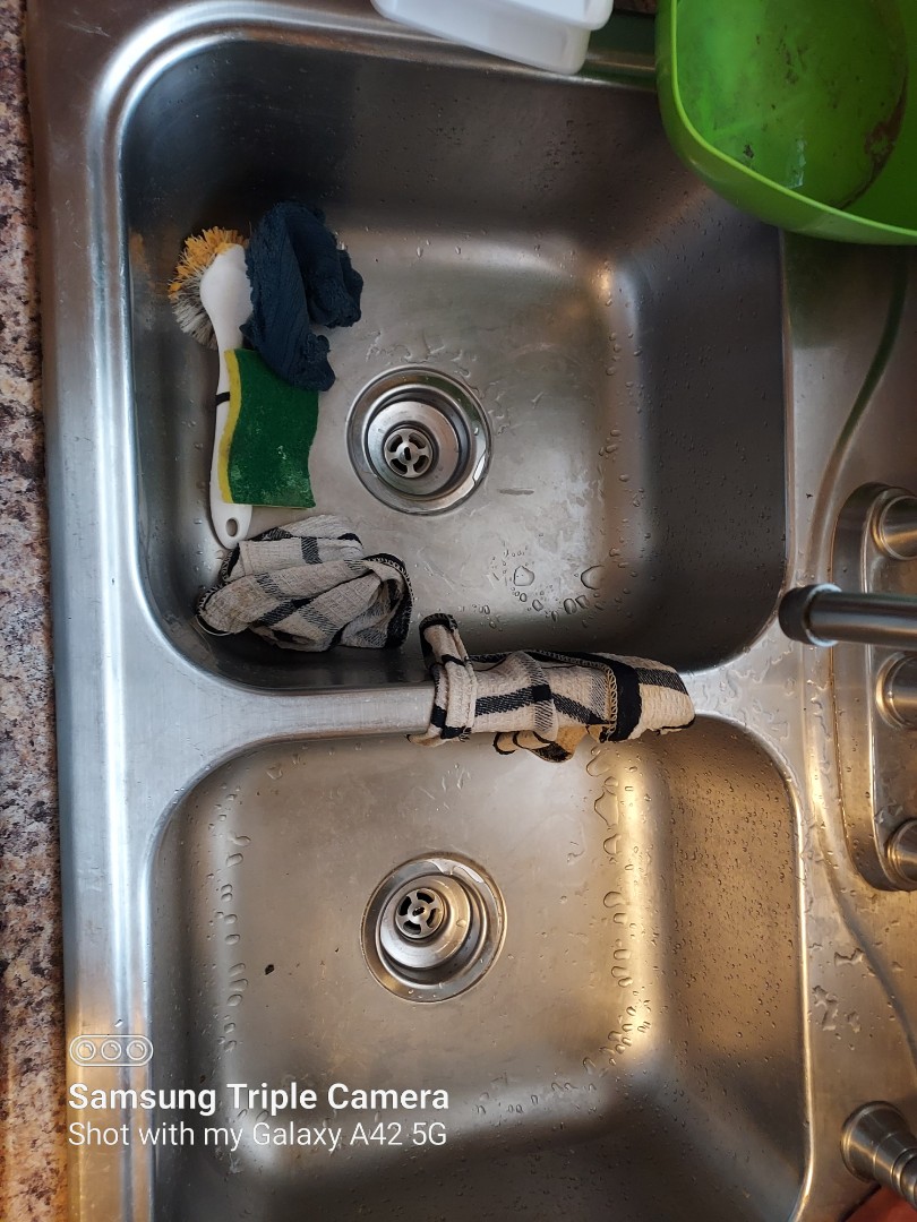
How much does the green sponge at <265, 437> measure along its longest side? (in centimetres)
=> Approx. 10.7 centimetres.
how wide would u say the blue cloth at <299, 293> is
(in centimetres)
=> Approx. 7.5 centimetres.
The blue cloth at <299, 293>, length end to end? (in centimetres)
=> Approx. 13.0 centimetres.
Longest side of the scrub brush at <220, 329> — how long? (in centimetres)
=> Approx. 22.4 centimetres.
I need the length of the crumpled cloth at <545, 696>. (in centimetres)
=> Approx. 16.9 centimetres.
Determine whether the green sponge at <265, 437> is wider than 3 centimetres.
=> Yes.
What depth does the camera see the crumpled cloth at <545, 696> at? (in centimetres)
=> Approx. 66.9 centimetres.
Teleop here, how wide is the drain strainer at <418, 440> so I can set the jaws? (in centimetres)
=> Approx. 11.6 centimetres.
